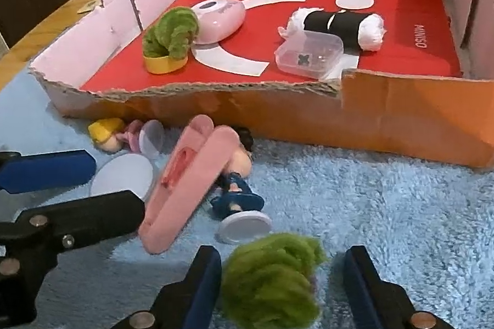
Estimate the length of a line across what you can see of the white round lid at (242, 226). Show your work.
True size ~ 2.1 cm
Opposite edges: (216, 233), (270, 220)
Apparent size = sqrt((270 - 216)**2 + (233 - 220)**2) = 56 px
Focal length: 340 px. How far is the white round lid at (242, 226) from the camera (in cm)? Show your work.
Depth = focal length * true size / apparent size = 340 * 2.1 / 56 = 12.8 cm
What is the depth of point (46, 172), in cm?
14.3
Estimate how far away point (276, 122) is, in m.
0.146
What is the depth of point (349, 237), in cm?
12.9
